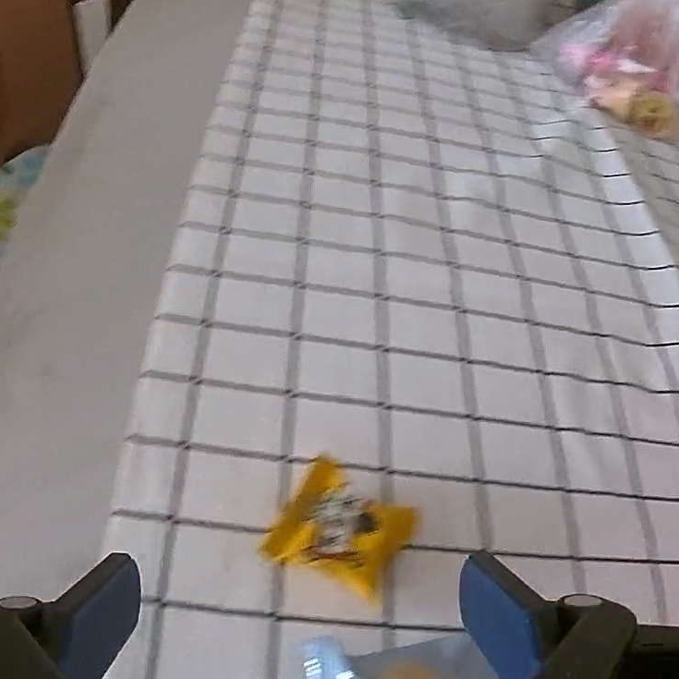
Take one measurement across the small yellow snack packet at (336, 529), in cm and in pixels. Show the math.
Real span ≈ 5.0 cm
Endpoints: (287, 502), (393, 560)
Apparent span = sqrt((393 - 287)^2 + (560 - 502)^2) = 121 px
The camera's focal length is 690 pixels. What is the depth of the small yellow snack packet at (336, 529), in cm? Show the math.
Depth = focal length * real span / apparent span = 690 * 5.0 / 121 = 28.5 cm
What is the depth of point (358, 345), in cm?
36.5
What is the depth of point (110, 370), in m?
0.333
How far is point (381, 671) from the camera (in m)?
0.250
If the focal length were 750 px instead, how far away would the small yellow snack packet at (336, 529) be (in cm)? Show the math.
Depth = focal length * real span / apparent span = 750 * 5.0 / 121 = 31.0 cm
